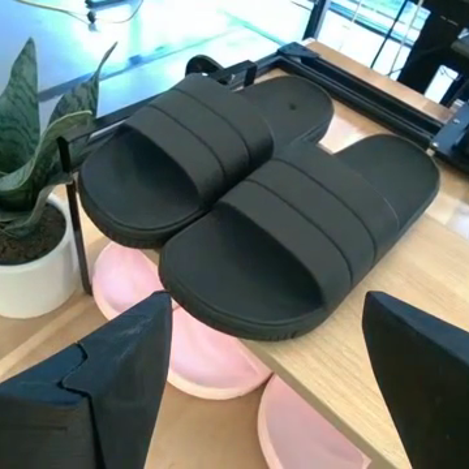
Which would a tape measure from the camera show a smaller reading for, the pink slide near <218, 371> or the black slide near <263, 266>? the black slide
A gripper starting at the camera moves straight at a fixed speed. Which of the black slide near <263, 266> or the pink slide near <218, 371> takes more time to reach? the pink slide
